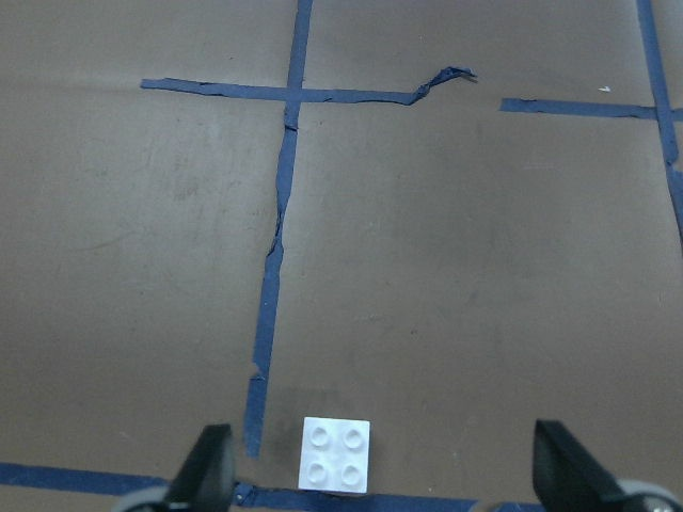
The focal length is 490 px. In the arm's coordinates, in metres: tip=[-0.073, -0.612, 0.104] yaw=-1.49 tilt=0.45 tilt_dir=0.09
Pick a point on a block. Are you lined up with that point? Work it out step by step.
Block: at (335, 445)
Where the gripper would land: (371, 439)
Gap right in the picture ≈ -0.017 m
Gap up in the picture ≈ -0.003 m
Picture right, in the arm's axes = (cos(yaw), sin(yaw)) = (cos(-1.49), sin(-1.49)) = (0.081, -0.997)
Picture up, in the arm's axes = (-sin(yaw), cos(yaw)) = (0.997, 0.081)
Move = gap right · picture right + gap up · picture up = -0.017 · (0.081, -0.997) + (-0.003) · (0.997, 0.081) = (-0.004, 0.017) m
New position = tip + move = (-0.073, -0.612) + (-0.004, 0.017) = (-0.077, -0.595) m
Length of the move = √((-0.004)² + 0.017²) = 0.017 m
Lined up (within 0.02 m)? 0.017 < 0.02, so yes
